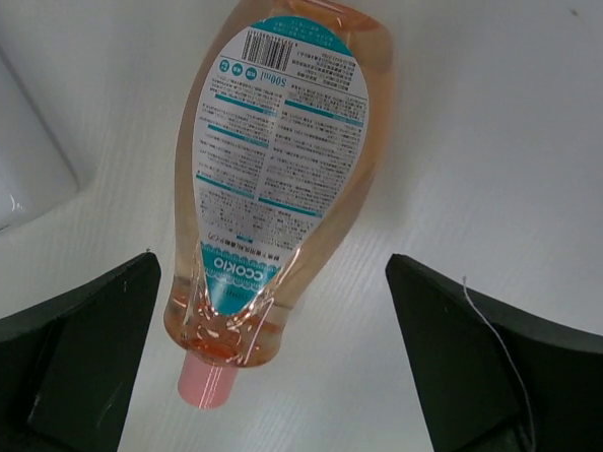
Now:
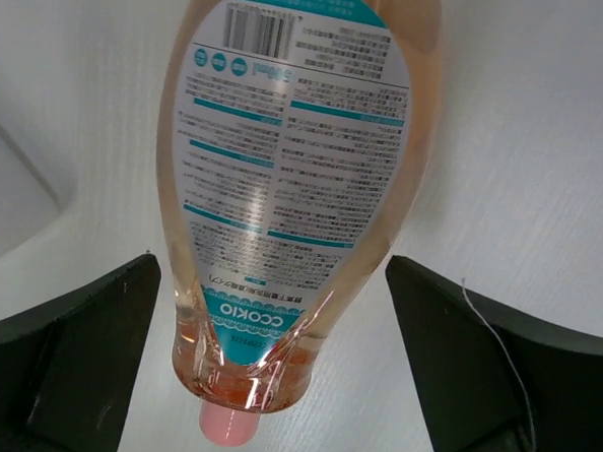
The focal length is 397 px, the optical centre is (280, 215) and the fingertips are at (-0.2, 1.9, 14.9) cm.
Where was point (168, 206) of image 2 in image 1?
[182, 177]
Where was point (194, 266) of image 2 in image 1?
[197, 227]
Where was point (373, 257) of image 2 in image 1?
[336, 231]
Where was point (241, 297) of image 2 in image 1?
[231, 252]
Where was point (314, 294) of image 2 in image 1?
[289, 254]
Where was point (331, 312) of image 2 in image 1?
[301, 275]
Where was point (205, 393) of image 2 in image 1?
[191, 348]
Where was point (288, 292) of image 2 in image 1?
[269, 250]
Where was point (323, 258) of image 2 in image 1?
[299, 223]
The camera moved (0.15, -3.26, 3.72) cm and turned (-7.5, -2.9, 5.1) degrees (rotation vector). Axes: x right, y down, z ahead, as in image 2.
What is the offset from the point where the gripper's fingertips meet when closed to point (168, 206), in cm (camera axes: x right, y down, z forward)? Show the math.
In image 1: (182, 177)
Lens distortion: small
Corrected for the turn = (182, 177) rotated by (7.5, 2.9, -5.1) degrees = (196, 133)
Disparity in y = 133 - 206 = -73 px
Pixels from centre = 133 - 215 = -82 px
Depth = (focal length * move down - pixels from centre * move ahead) / disparity = (397 * (-3.26) - (-82) * 3.72) / (-73) = (-1294.22 - (-305.04)) / (-73) = -989.18 / (-73) = 13.6 cm
Right of the camera = (x - centre x) * depth / focal length = (168 - 280) * 13.6 / 397 = -3.8 cm
Down from the camera = (y - centre y) * depth / focal length = (206 - 215) * 13.6 / 397 = -0.3 cm
Offset = (right, down, depth) - fingertips = (-3.8, -0.3, 13.6) - (-0.2, 1.9, 14.9) = (-3.6, -2.2, -1.3) cm
Between the fingers? no
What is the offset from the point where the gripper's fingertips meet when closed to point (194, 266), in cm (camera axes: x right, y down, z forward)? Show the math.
In image 1: (197, 227)
Lens distortion: small
Corrected for the turn = (197, 227) rotated by (7.5, 2.9, -5.1) degrees = (217, 182)
Disparity in y = 182 - 266 = -84 px
Pixels from centre = 182 - 215 = -33 px
Depth = (focal length * move down - pixels from centre * move ahead) / disparity = (397 * (-3.26) - (-33) * 3.72) / (-84) = (-1294.22 - (-122.76)) / (-84) = -1171.46 / (-84) = 13.9 cm
Right of the camera = (x - centre x) * depth / focal length = (194 - 280) * 13.9 / 397 = -3.0 cm
Down from the camera = (y - centre y) * depth / focal length = (266 - 215) * 13.9 / 397 = 1.8 cm
Offset = (right, down, depth) - fingertips = (-3.0, 1.8, 13.9) - (-0.2, 1.9, 14.9) = (-2.8, -0.1, -1.0) cm
Between the fingers? maybe
